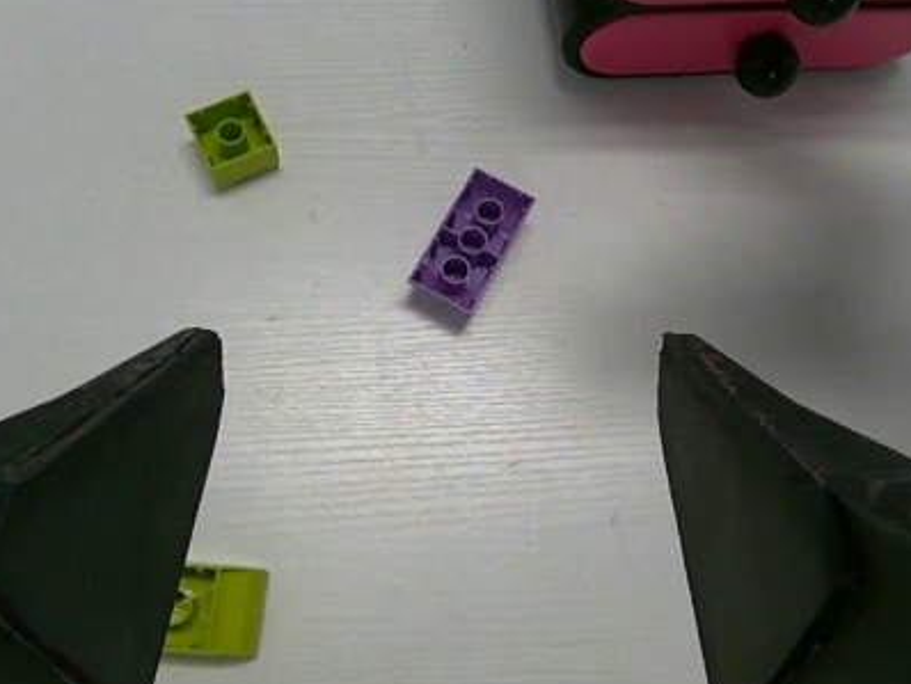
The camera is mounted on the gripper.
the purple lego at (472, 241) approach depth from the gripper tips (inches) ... 7
